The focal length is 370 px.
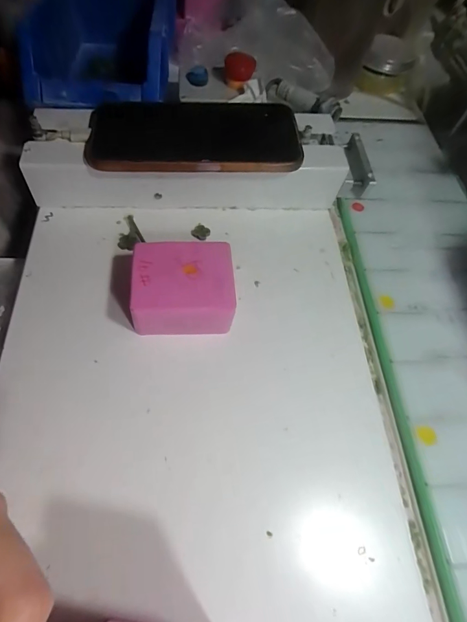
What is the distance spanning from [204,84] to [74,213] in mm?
177

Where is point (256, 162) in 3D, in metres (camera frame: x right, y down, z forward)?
(0.015, -0.109, 0.272)

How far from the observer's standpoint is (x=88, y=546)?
196 millimetres

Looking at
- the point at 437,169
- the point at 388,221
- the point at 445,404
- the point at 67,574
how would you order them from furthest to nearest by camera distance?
the point at 437,169 > the point at 388,221 > the point at 445,404 > the point at 67,574

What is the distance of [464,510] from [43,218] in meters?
0.353

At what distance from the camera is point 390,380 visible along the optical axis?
0.870 ft

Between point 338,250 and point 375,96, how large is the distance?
0.271 meters

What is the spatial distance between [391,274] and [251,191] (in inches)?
5.10

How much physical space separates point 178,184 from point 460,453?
26.6 centimetres

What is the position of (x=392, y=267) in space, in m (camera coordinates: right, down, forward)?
(0.123, -0.035, 0.309)

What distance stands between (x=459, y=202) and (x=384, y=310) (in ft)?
0.480

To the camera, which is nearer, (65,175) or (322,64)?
(65,175)

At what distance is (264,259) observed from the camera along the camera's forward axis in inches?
12.10

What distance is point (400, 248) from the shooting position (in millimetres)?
318

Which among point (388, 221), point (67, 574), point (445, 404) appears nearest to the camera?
point (67, 574)

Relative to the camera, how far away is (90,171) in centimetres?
27.1

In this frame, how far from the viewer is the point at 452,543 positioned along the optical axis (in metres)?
0.222

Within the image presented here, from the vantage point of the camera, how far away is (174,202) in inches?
12.20

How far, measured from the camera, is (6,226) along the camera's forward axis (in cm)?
39.1

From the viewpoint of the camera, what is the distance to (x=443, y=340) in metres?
0.281

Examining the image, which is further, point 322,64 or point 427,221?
point 322,64

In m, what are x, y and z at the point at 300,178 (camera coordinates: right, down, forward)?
(0.052, -0.107, 0.305)

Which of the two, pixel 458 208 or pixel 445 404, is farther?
pixel 458 208
